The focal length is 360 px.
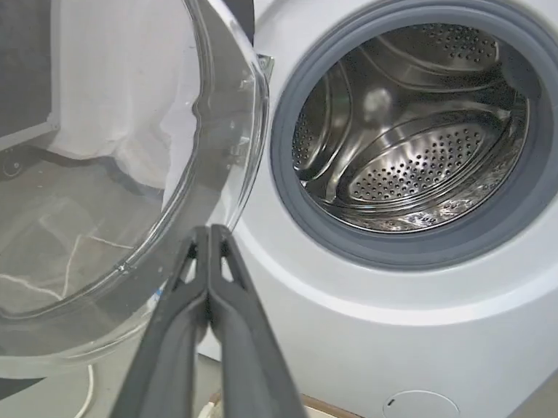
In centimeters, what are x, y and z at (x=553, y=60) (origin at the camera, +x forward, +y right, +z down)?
(39.3, 27.4, -14.9)

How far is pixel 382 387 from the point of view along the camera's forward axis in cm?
59.5

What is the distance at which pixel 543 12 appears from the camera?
37.9 cm

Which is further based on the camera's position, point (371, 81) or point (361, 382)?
point (371, 81)

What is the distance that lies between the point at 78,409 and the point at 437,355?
1.822ft

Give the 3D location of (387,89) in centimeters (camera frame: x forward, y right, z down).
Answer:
(77.0, 21.7, -24.3)

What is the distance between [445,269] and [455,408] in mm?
252

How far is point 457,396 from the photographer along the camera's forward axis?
578 mm

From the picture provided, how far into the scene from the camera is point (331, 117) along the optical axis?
2.659 feet

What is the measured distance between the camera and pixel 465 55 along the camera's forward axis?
0.721 meters

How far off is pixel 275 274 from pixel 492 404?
1.261ft

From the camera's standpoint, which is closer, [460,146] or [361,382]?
[361,382]

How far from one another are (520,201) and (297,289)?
29.9 centimetres

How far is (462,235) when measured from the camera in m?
0.503

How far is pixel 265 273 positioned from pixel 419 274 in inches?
8.35

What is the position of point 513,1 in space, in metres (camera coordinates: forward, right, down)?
(0.378, 0.228, -0.204)

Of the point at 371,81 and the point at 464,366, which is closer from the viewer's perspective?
the point at 464,366

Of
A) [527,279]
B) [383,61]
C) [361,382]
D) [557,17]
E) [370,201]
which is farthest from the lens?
[370,201]

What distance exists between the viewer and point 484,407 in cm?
57.9

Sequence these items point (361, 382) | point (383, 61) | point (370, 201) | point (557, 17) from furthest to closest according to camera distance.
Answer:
point (370, 201) > point (383, 61) > point (361, 382) > point (557, 17)

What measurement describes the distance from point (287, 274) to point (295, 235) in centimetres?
6.6

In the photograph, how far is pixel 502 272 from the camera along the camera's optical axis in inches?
19.71

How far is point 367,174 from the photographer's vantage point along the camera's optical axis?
85.5cm
